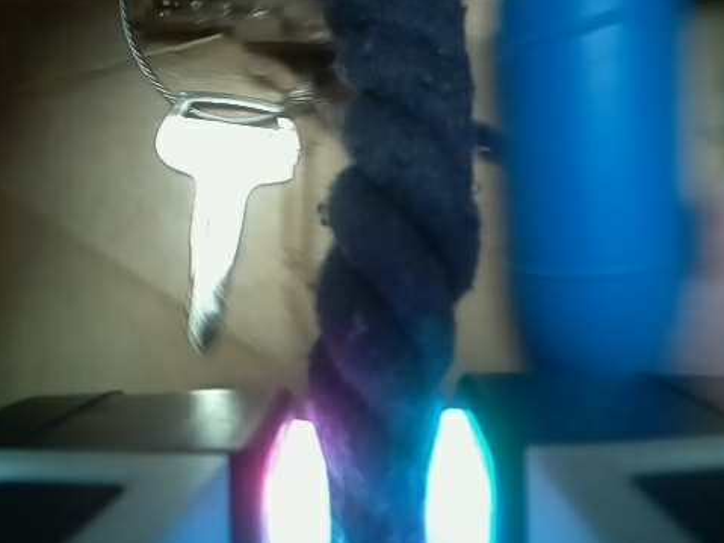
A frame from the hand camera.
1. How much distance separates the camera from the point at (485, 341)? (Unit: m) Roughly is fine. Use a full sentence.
The range from the camera to the point at (485, 341) is 0.12 metres.
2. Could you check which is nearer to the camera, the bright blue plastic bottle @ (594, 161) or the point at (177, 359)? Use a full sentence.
Checking the bright blue plastic bottle @ (594, 161) against the point at (177, 359), the one with less depth is the bright blue plastic bottle @ (594, 161).
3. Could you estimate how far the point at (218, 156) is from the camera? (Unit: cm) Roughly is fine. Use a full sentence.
The depth of the point at (218, 156) is 11 centimetres.
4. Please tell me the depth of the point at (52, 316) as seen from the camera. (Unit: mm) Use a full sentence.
The depth of the point at (52, 316) is 115 millimetres.
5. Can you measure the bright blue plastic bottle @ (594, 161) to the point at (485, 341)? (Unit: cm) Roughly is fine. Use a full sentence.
The vector from the bright blue plastic bottle @ (594, 161) to the point at (485, 341) has a length of 5 centimetres.
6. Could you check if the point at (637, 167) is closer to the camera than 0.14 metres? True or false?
True
